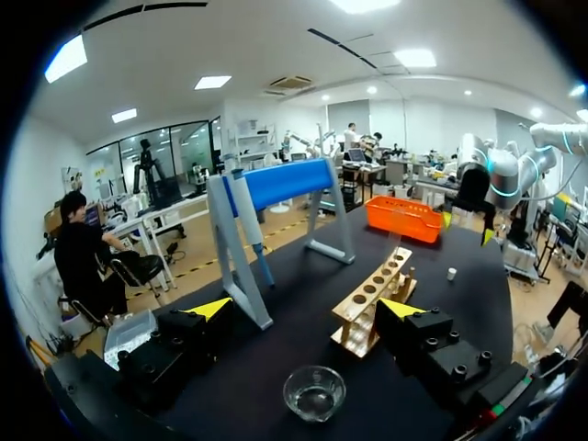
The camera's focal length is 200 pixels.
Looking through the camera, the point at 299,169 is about 0.386 metres away.
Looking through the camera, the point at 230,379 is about 0.225 metres away.
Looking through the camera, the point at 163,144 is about 4.062 metres away.
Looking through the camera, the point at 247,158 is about 4.514 metres away.
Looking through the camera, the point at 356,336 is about 0.286 metres away.
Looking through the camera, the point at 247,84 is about 3.179 metres away.
